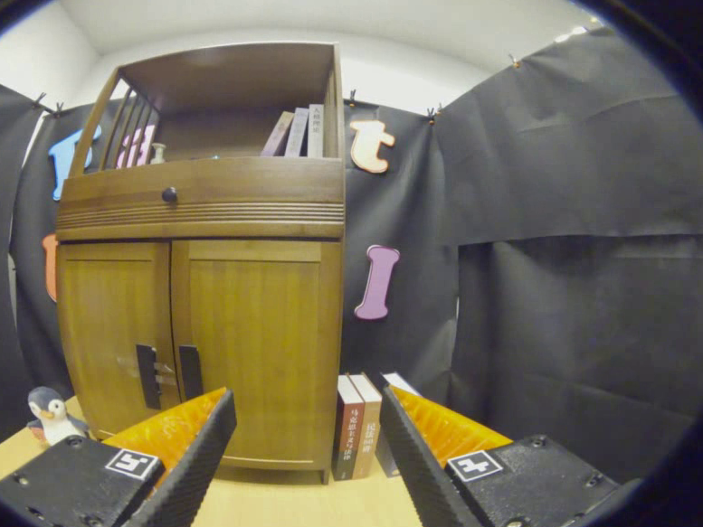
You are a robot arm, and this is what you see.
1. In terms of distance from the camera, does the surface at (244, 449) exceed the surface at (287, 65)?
No
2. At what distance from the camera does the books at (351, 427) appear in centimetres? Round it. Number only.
49
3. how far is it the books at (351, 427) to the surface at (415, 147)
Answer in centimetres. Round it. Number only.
120
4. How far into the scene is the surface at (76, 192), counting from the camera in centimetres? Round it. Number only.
34
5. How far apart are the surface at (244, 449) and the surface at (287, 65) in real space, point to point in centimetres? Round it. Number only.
103
